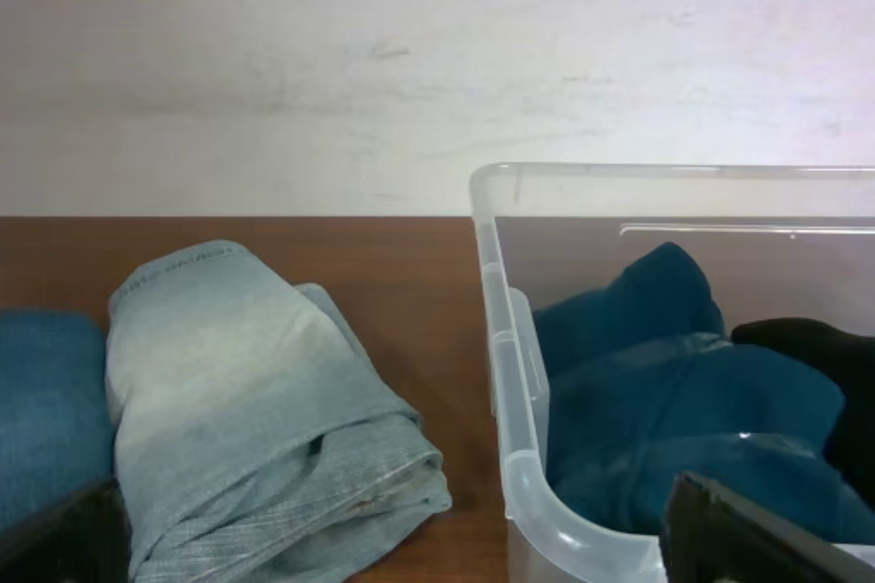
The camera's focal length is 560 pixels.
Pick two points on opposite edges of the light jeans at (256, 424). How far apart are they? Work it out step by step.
True span ≈ 15.0 cm
Endpoints: (116, 444), (405, 403)
Span in the image = √((405 - 116)² + (444 - 403)²) = 292 px
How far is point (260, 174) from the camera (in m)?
0.606
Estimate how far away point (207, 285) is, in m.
0.373
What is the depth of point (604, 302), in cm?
31.1
